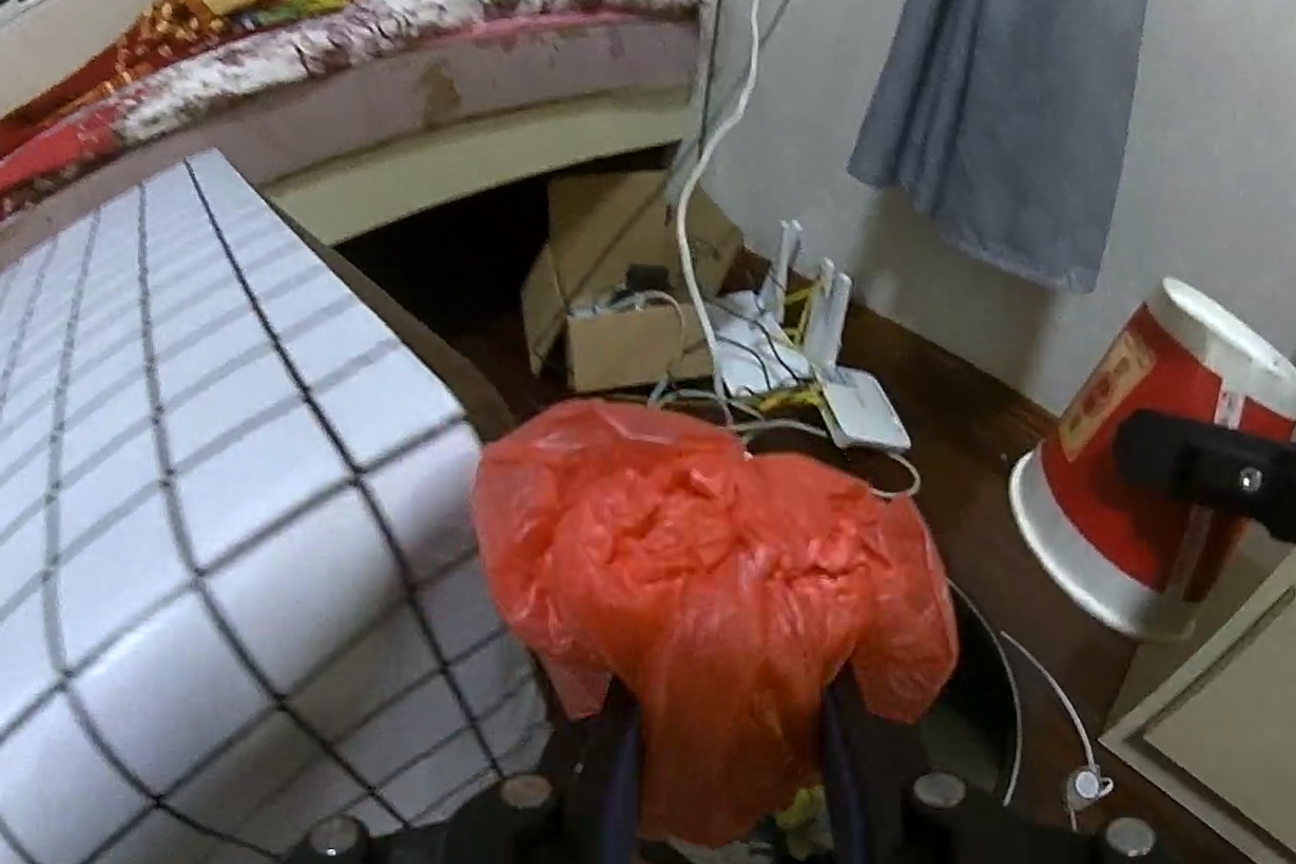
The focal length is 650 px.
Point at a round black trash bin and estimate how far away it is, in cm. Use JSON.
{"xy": [971, 692], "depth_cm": 37.5}
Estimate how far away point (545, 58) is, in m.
0.639
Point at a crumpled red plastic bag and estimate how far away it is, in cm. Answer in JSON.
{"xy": [712, 586], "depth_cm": 9.9}
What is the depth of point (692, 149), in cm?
94.4
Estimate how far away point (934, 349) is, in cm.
88.9
